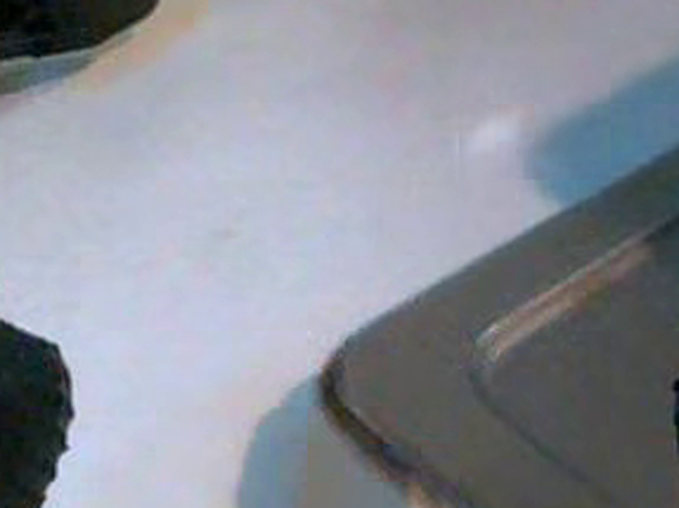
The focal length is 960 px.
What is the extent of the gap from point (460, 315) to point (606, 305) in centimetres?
3.0

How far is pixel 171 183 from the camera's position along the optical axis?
0.832ft

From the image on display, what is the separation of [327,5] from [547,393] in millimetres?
201

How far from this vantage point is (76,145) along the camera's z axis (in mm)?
276

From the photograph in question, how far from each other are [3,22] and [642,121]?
177 millimetres

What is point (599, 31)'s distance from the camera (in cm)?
30.2

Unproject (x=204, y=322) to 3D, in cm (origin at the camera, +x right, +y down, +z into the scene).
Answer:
(-3.0, 1.5, 20.6)

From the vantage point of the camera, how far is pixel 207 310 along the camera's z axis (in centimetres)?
21.0

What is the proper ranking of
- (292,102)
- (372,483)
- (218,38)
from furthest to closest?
(218,38) > (292,102) > (372,483)

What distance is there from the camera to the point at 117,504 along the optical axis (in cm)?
17.0

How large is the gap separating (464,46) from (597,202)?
0.322 feet

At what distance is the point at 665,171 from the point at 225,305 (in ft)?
0.361

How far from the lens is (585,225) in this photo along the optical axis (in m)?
0.215

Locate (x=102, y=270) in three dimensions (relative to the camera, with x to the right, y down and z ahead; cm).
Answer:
(-5.7, 0.4, 22.6)

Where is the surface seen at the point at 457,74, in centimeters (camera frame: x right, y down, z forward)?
(3.5, -5.3, 28.7)

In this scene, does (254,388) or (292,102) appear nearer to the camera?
(254,388)

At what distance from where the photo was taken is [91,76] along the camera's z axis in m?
0.310

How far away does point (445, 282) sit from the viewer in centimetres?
20.3

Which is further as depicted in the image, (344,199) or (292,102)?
(292,102)

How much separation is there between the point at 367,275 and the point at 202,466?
0.061 m

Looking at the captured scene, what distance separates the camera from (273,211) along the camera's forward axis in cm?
23.7

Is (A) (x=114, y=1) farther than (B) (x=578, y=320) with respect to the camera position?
Yes

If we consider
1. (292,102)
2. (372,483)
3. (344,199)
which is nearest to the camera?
(372,483)
